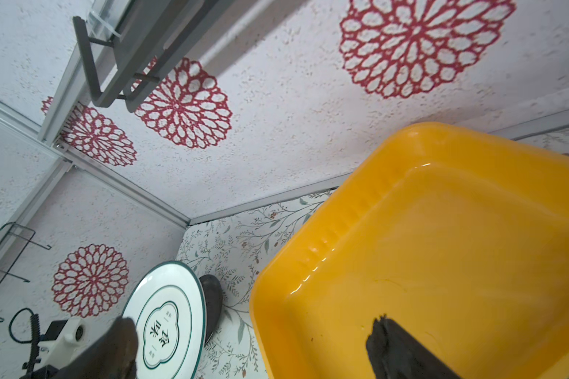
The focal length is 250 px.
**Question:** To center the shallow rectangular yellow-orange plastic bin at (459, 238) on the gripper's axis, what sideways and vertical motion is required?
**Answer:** right by 240 millimetres, down by 86 millimetres

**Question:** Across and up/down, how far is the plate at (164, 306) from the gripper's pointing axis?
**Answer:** left by 130 millimetres, down by 201 millimetres

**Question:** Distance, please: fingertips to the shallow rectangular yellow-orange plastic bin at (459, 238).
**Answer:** 307 millimetres

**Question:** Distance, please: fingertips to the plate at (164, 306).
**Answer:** 300 millimetres

